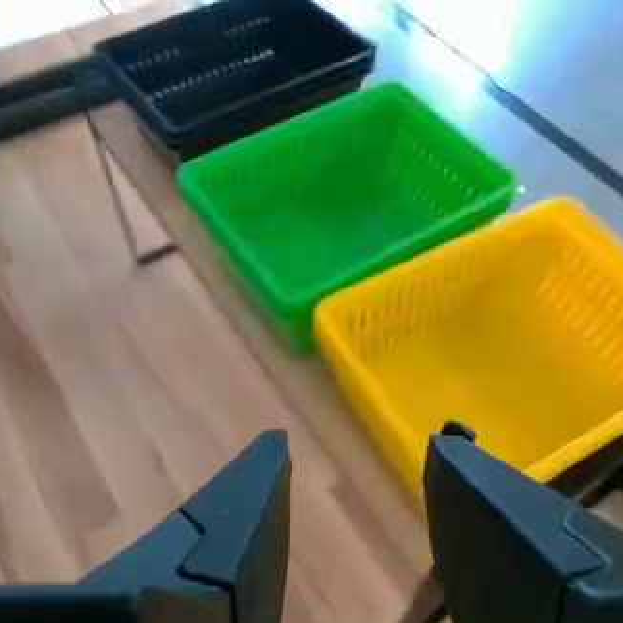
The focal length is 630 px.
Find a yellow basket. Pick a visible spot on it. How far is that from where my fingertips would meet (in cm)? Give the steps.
Where the fingertips would meet: at (361, 454), depth ≈ 10.9 cm
Yellow basket: at (523, 335), depth ≈ 35.5 cm
Forward = object depth − fingertip depth = 35.5 − 10.9 = 24.6 cm
Right of the fingertips ≈ 11.6 cm
Down from the fingertips ≈ -2.6 cm
Total distance = √(forward² + right² + down²) = √(24.6² + 11.6² + (-2.6)²) = 27.3 cm
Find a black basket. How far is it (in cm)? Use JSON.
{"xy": [245, 60], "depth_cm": 49.5}
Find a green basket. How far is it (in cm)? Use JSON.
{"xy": [348, 189], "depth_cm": 41.2}
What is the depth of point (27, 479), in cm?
46.4
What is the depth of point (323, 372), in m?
0.35
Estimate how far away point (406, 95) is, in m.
0.38
